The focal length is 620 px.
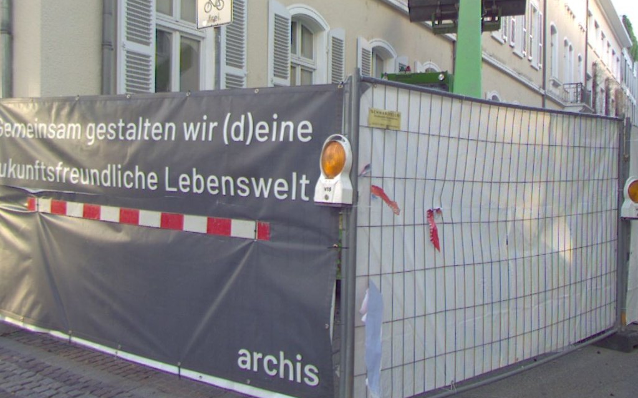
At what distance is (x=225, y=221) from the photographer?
3848 millimetres

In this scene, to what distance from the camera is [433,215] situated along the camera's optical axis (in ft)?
12.6

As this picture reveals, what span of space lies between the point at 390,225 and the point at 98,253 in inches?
86.0

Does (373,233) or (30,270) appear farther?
(30,270)

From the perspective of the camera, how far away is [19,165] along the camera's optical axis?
15.9 feet

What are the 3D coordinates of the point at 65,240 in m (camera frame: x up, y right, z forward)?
(-0.30, -1.92, 4.61)

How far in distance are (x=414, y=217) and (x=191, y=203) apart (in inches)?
55.3

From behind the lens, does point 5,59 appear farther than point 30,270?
Yes

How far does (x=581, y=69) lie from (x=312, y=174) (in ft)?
119

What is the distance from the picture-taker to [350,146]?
3298mm

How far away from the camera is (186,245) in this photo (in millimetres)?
3942

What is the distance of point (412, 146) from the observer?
3670 mm

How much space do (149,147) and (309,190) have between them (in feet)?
4.16

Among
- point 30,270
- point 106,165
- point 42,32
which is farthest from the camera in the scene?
point 42,32

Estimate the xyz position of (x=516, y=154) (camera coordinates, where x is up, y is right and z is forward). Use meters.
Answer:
(0.30, 1.37, 4.38)

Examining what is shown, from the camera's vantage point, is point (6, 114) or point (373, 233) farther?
point (6, 114)

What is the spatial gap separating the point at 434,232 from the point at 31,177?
3146 mm

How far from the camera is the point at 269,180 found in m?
3.60

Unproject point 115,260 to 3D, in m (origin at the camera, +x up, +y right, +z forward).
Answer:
(-0.41, -1.43, 4.32)

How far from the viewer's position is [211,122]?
3817 millimetres

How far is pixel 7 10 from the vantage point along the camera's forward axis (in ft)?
19.2

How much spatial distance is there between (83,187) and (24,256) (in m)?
0.89

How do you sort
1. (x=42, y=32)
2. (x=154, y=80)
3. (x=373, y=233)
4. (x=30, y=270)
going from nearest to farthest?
1. (x=373, y=233)
2. (x=30, y=270)
3. (x=42, y=32)
4. (x=154, y=80)
